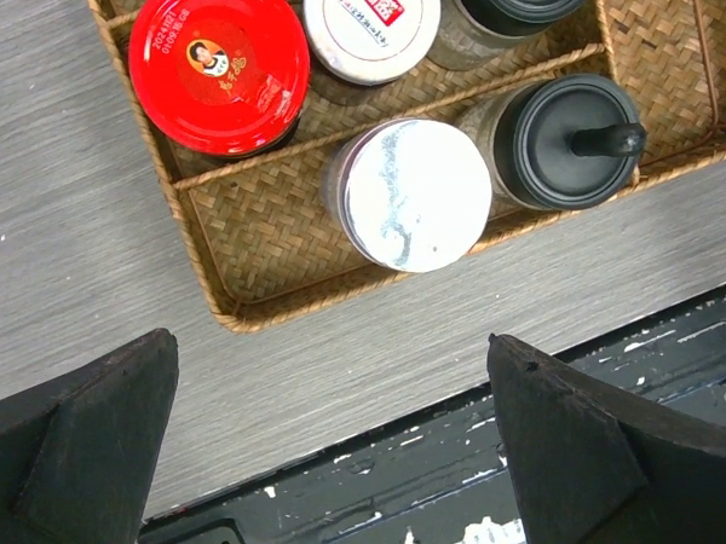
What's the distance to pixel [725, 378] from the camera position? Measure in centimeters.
40.1 cm
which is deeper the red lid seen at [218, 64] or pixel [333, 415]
pixel [333, 415]
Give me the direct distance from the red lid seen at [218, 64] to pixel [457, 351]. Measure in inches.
10.0 in
